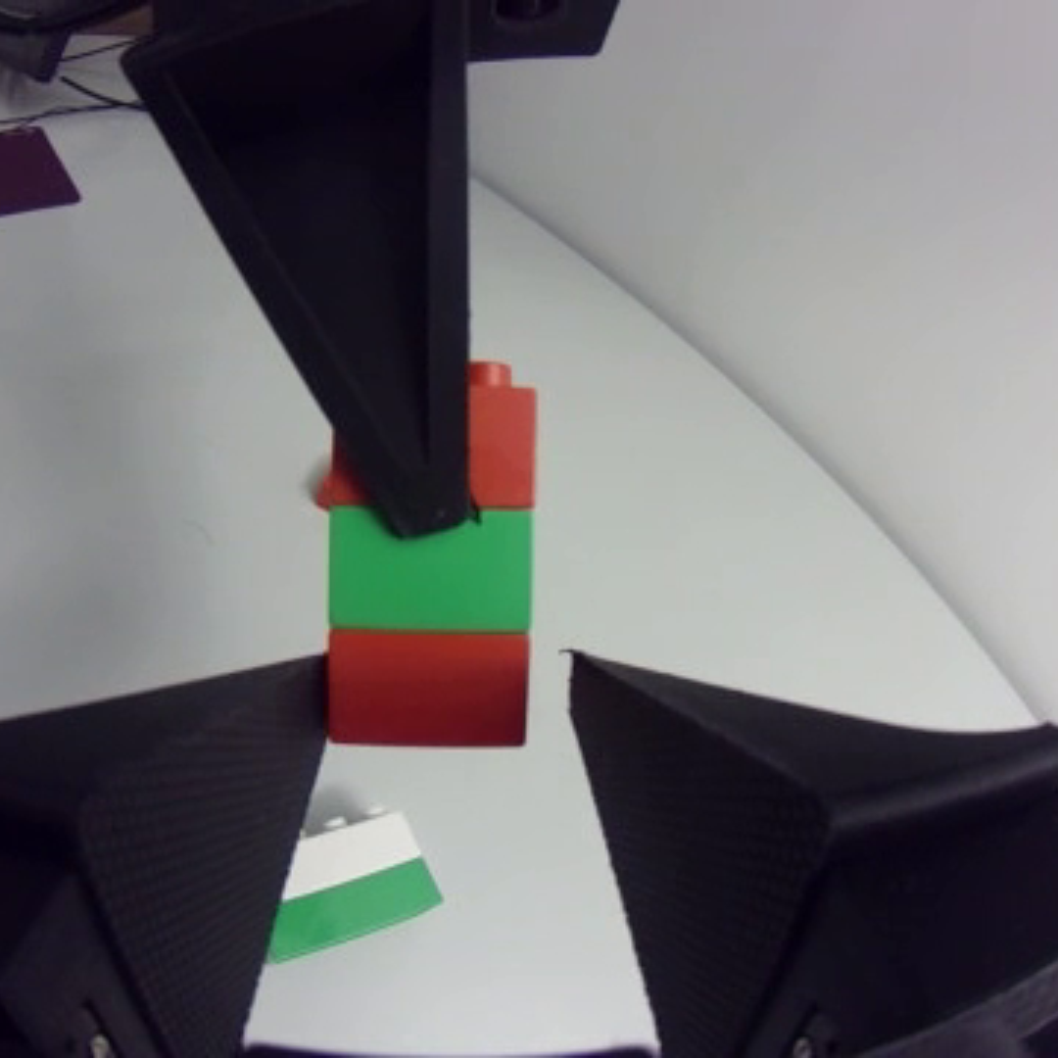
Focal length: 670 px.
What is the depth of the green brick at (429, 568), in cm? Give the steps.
Actual span ≈ 3.1 cm
Edge pixels: (330, 568), (530, 568)
Apparent span = 530 - 330 = 200 px
Depth = focal length · actual span / apparent span = 670 · 3.1 / 200 = 10.4 cm
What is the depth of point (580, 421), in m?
0.496
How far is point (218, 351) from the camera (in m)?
0.411
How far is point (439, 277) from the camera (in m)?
0.090
